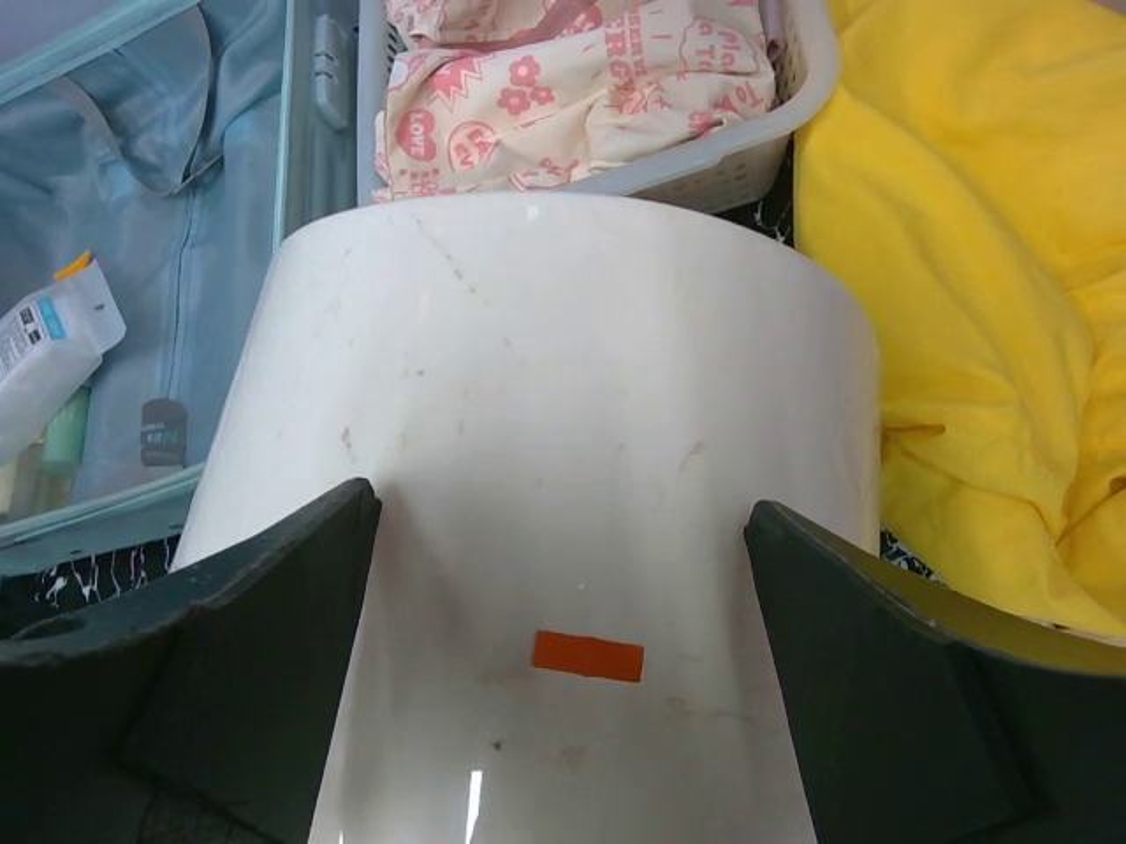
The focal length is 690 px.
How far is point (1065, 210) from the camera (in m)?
0.313
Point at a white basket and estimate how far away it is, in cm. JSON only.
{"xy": [694, 167], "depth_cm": 32.8}
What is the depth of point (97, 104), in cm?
61.1
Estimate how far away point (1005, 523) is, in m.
0.258
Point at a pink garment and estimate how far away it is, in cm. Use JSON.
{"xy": [643, 80], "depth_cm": 34.7}
